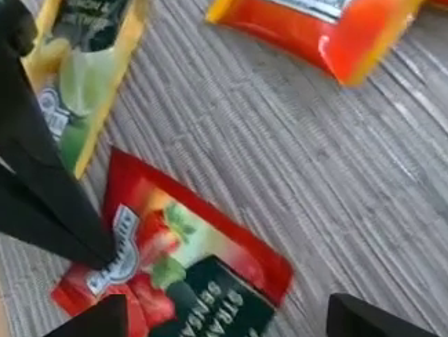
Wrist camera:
Horizontally, the orange sachet at (334, 24) is offset from the gripper to the right.
Ignoring sideways offset, the orange sachet at (334, 24) is ahead of the fingertips along the approach axis by 3.6 cm.
Relative to the jaws, the side-to-side position of the red sachet at (200, 275) is 0.9 cm left.
In the gripper's frame, the orange sachet at (334, 24) sits relative to its pointing line, up or down, at 6.6 cm up.
